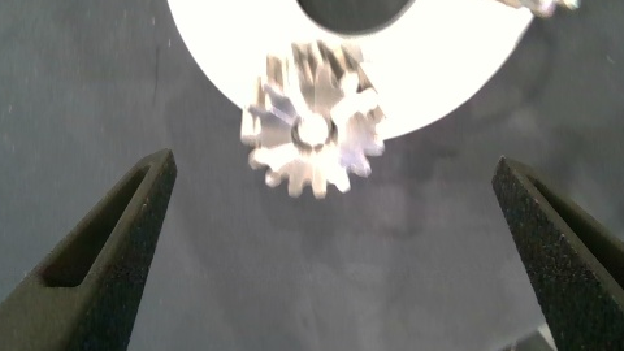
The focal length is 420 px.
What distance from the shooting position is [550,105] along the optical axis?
0.637ft

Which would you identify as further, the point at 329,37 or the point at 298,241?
the point at 298,241

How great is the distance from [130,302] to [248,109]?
73 millimetres

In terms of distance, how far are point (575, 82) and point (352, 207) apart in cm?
11.4

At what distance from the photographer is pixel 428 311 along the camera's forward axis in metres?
0.258

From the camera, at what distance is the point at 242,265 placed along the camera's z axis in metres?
0.227

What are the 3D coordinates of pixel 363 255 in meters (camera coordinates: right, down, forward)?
(0.028, 0.044, 0.231)

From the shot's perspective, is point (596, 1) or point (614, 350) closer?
point (614, 350)

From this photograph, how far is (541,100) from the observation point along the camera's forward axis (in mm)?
192

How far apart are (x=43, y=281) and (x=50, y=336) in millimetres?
14

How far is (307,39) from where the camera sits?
0.163 metres

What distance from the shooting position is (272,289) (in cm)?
23.7

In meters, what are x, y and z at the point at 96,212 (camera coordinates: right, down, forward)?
(-0.048, 0.008, 0.092)

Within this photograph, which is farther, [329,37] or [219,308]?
[219,308]

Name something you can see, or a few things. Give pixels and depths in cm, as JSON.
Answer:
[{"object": "big gear", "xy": [312, 134], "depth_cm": 14.5}]

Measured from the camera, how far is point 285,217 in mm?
213

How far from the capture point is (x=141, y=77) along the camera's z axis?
0.558 ft

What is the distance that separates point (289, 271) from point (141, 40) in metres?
0.137
